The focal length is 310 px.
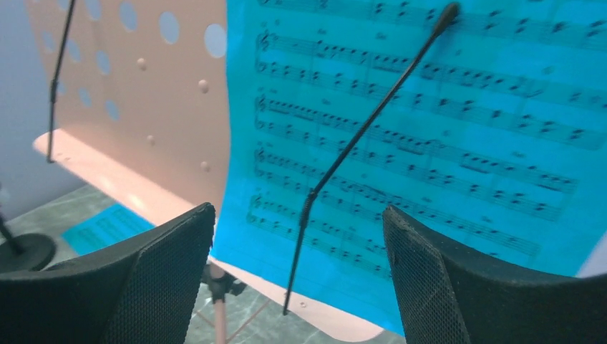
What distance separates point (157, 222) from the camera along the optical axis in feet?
0.845

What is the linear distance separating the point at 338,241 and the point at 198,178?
129 mm

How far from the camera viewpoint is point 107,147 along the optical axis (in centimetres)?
31.5

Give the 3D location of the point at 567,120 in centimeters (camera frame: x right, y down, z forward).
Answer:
(10.6, -2.1, 12.6)

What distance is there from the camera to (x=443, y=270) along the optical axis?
8.1 cm

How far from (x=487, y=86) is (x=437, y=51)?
2.6 cm

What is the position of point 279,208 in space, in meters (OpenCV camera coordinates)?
(-0.021, 0.026, 0.217)

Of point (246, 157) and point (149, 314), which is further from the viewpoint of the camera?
point (246, 157)

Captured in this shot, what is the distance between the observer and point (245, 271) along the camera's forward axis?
0.225 m

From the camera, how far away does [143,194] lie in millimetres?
283

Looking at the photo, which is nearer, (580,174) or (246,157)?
(580,174)

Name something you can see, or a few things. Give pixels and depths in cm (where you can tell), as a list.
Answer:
- black wire holder [332,171]
- desk [179,115]: 23.8 cm

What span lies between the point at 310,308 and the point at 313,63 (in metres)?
0.155

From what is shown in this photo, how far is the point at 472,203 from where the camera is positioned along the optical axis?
0.157 m

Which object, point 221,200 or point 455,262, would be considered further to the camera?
point 221,200

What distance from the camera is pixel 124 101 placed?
0.879 ft

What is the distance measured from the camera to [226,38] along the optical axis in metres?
0.189

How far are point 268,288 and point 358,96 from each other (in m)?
0.144
